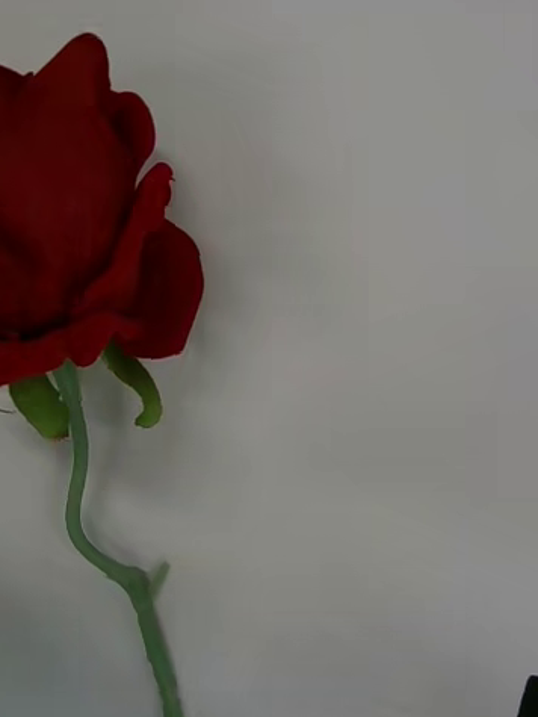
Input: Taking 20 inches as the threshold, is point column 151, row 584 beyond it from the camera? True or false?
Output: false
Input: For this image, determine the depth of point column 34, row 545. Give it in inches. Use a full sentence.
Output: The distance between the lens and point column 34, row 545 is 7.0 inches.
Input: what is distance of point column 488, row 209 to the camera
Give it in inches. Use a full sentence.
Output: Point column 488, row 209 is at a depth of 7.1 inches.
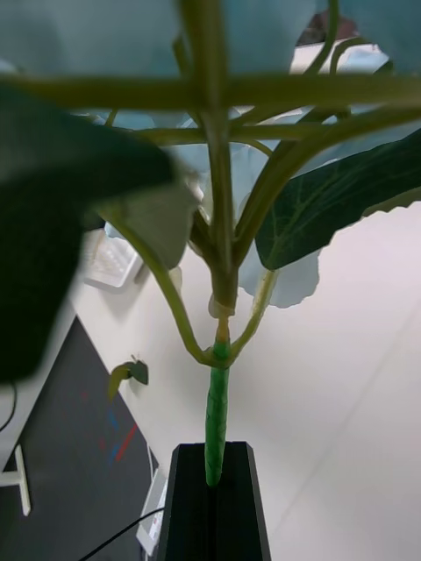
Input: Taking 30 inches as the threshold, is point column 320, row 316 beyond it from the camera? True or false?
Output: false
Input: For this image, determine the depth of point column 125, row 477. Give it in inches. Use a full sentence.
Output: The distance between the lens and point column 125, row 477 is 71.2 inches.
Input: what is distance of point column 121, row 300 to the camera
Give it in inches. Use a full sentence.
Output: Point column 121, row 300 is at a depth of 31.3 inches.
